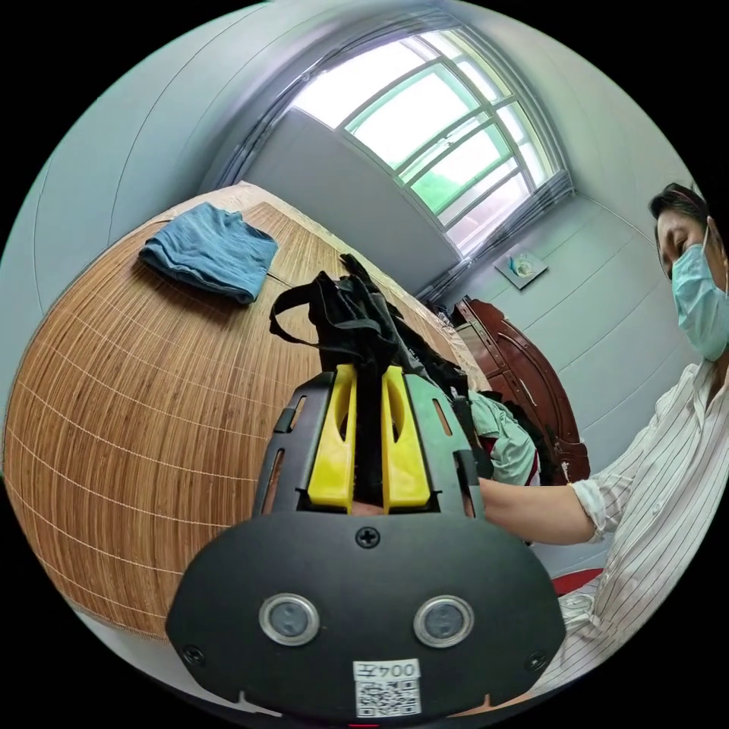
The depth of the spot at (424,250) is 227.1 cm.
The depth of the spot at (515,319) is 205.2 cm.
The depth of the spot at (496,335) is 210.1 cm.
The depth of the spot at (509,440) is 95.0 cm.
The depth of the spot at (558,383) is 150.1 cm.
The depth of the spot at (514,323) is 205.1 cm.
